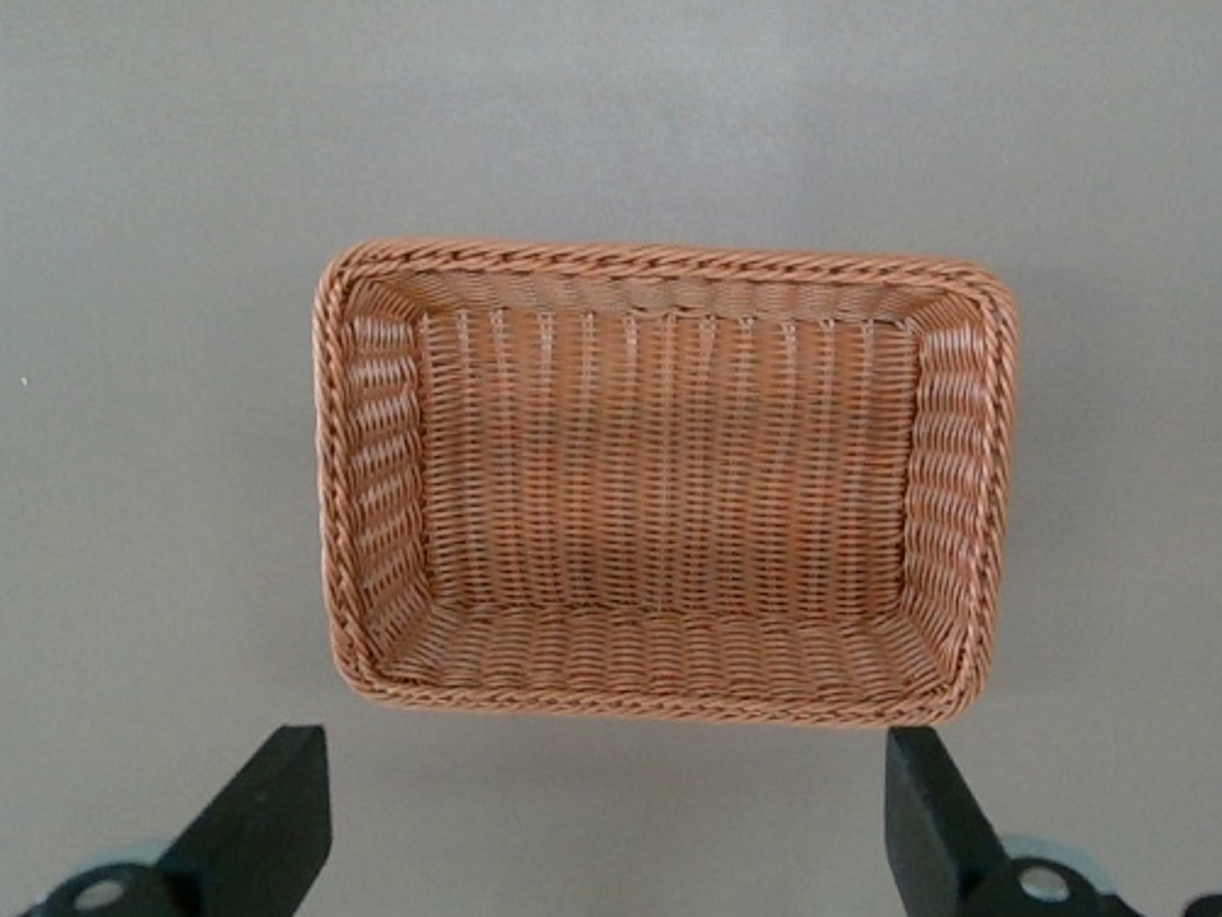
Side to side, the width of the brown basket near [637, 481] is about 241 millimeters.
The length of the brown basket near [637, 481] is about 341 millimeters.
